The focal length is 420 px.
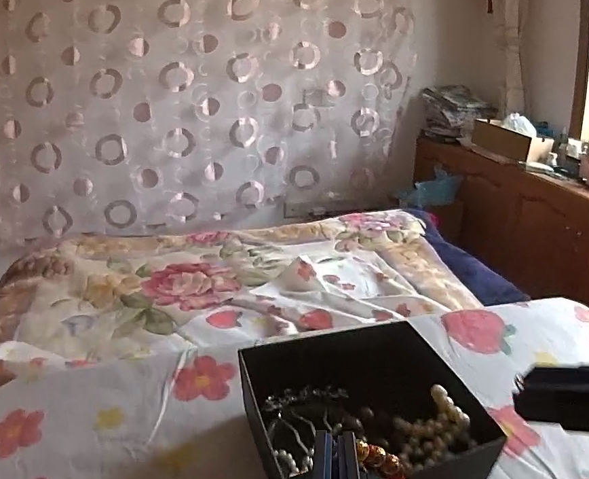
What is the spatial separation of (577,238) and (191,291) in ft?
4.361

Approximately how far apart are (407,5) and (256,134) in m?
1.072

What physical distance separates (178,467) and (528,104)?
90.64 inches

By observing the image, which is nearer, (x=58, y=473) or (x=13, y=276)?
(x=58, y=473)

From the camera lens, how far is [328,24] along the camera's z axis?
1.887m

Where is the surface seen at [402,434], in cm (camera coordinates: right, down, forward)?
(6.6, 11.7, 22.8)

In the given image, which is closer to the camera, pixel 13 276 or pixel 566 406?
pixel 566 406

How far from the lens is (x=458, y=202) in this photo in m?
1.901

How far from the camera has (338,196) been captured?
7.262ft

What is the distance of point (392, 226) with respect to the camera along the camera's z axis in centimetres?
137.2

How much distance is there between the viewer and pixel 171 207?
79.43 inches

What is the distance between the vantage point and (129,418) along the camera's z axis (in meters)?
0.278

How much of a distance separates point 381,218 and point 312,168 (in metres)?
0.784

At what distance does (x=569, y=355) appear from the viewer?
1.126ft

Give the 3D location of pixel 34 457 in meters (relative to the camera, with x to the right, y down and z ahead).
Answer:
(-0.200, 0.145, 0.235)

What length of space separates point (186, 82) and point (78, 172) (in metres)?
0.648

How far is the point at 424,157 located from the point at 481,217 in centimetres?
53.6

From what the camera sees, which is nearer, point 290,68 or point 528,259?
point 528,259

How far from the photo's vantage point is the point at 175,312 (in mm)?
918

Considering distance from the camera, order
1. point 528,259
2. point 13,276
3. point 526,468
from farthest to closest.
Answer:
point 528,259, point 13,276, point 526,468

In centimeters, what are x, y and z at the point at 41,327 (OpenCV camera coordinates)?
(-58.3, 16.4, 81.4)

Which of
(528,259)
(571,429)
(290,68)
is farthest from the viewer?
(290,68)

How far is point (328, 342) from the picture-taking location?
282 mm
